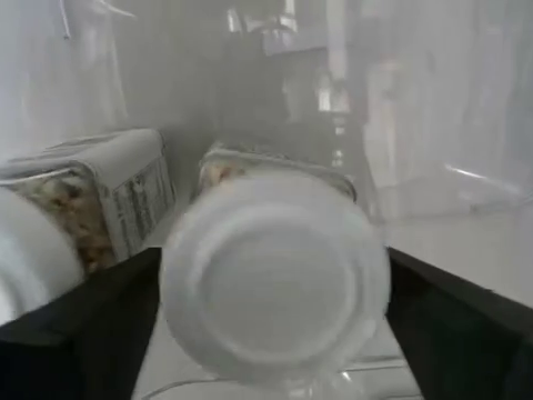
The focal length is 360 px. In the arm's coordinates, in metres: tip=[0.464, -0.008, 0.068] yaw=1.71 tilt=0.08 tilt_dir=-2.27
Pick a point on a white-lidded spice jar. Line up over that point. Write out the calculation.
White-lidded spice jar: pixel (76, 176)
Going straight down, the gripper lands at: (273, 265)
Offset right in the picture ≈ -0.048 m
Offset up in the picture ≈ 0.032 m
Picture right, in the arm's axes = (cos(yaw), sin(yaw)) = (cos(1.71), sin(1.71)) = (-0.139, 0.990)
Picture up, in the arm's axes = (-sin(yaw), cos(yaw)) = (-0.990, -0.139)
Move = offset right · picture right + offset up · picture up = -0.048 · (-0.139, 0.990) + 0.032 · (-0.990, -0.139) = (-0.025, -0.052) m
New position = tip + move = (0.464, -0.008) + (-0.025, -0.052) = (0.439, -0.060) m
Distance to move = √((-0.025)² + (-0.052)²) = 0.058 m
Lined up to begin with (within 0.02 m)? 0.058 ≥ 0.02, so no
